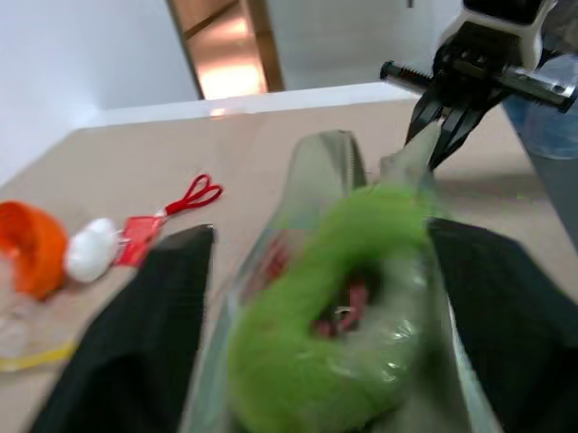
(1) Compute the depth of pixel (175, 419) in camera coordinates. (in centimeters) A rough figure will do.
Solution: around 7 centimeters
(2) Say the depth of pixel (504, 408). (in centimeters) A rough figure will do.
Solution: around 7 centimeters
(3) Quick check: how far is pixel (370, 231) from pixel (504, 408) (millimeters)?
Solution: around 53 millimeters
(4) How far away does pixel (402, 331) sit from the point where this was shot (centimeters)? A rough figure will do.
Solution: around 9 centimeters
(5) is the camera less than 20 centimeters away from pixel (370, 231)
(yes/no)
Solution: yes
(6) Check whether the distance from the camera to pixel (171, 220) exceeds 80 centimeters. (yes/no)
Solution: no
